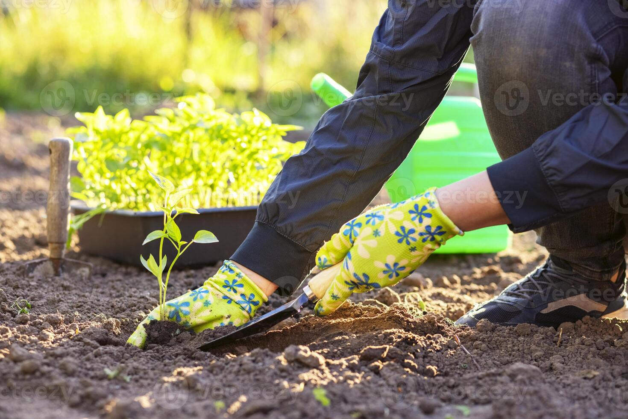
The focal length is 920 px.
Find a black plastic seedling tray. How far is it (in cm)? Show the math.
Pixel: (139, 225)
Endpoints: (78, 236), (248, 232)
Size in the image = √((248 - 78)² + (236 - 232)²) = 170 px
Actual size ≈ 28.2 cm
Depth = focal length × actual size / size in the image = 920 × 28.2 / 170 = 152.6 cm
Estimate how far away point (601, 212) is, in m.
1.236
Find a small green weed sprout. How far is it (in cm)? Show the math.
Pixel: (171, 236)
Endpoints: (161, 319), (173, 184)
Size in the image = √((173 - 161)² + (319 - 184)²) = 136 px
Actual size ≈ 17.6 cm
Depth = focal length × actual size / size in the image = 920 × 17.6 / 136 = 119.1 cm
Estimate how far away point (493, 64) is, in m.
1.170
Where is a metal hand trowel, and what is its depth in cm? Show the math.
Pixel: (283, 311)
Endpoints: (201, 350), (341, 266)
Size in the image = √((341 - 201)² + (350 - 266)²) = 163 px
Actual size ≈ 20.4 cm
Depth = focal length × actual size / size in the image = 920 × 20.4 / 163 = 115.1 cm
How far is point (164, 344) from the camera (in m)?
1.149
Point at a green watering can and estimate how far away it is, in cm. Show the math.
Pixel: (441, 156)
Endpoints: (323, 73), (509, 245)
Size in the image = √((509 - 323)² + (245 - 73)²) = 253 px
Actual size ≈ 46.9 cm
Depth = focal length × actual size / size in the image = 920 × 46.9 / 253 = 170.5 cm
